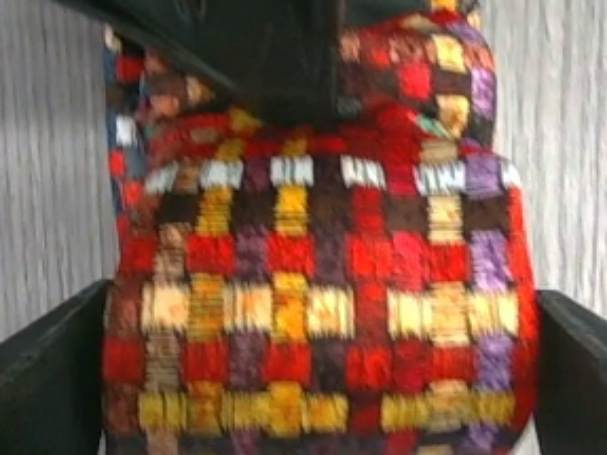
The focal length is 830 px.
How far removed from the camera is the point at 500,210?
13.2 centimetres

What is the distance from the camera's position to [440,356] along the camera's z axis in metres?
0.12

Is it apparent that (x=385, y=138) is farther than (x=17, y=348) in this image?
Yes

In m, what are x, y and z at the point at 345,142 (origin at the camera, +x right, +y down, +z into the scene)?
(0.007, -0.014, 0.135)

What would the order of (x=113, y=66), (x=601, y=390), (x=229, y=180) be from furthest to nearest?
(x=113, y=66)
(x=229, y=180)
(x=601, y=390)

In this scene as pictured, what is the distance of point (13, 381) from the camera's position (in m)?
0.10

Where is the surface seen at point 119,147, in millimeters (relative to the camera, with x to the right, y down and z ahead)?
(-38, -17, 173)

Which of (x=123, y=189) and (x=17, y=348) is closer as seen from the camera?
(x=17, y=348)

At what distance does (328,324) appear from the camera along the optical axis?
0.12m

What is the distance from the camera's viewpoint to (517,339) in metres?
0.13

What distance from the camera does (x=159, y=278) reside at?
12.4 centimetres

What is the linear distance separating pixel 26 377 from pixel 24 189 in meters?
0.08

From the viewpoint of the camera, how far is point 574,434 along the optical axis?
0.12 meters

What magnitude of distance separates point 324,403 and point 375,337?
0.040 ft

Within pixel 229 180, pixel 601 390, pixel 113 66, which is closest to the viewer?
pixel 601 390

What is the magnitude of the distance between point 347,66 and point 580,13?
6.8 centimetres

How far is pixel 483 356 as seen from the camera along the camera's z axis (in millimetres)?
125

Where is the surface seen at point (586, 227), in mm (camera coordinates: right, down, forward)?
(63, 0, 183)

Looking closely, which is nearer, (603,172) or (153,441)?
(153,441)

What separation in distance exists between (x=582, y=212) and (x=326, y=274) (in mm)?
83

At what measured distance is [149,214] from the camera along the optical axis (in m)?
0.13

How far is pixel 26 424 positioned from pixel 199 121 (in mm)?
58

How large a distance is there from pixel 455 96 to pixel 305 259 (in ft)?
0.14
